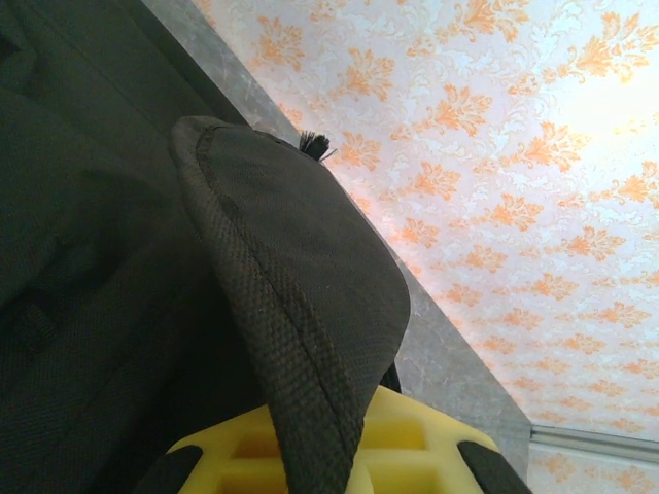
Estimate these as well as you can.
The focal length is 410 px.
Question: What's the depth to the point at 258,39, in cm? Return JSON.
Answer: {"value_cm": 39.9}

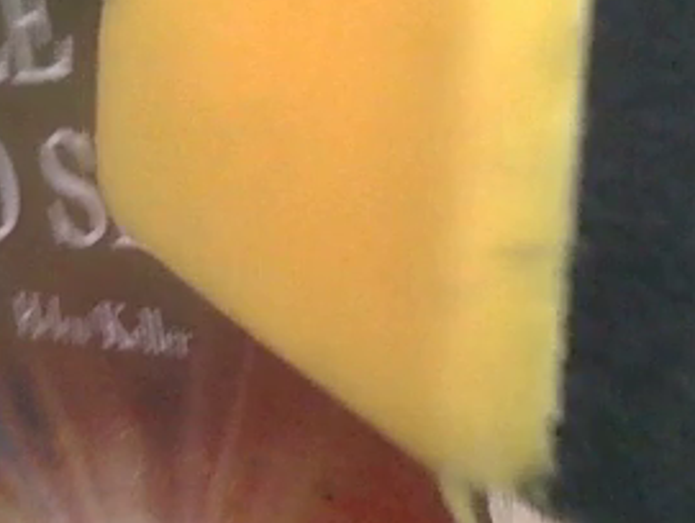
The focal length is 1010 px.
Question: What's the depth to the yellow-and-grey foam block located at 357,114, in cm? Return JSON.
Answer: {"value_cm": 4.6}

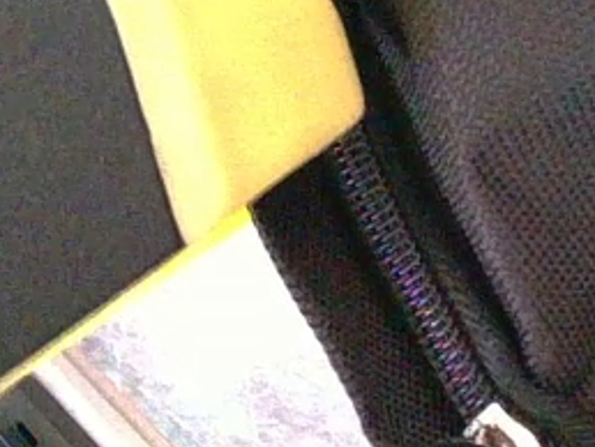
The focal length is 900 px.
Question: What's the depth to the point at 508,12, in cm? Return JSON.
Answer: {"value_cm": 10.7}

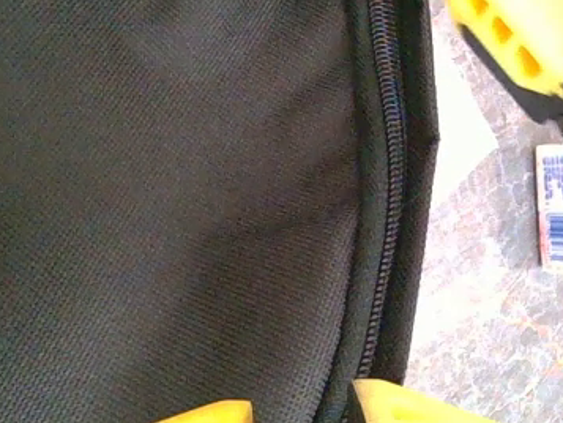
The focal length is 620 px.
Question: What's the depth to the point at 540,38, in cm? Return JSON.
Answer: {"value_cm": 16.3}

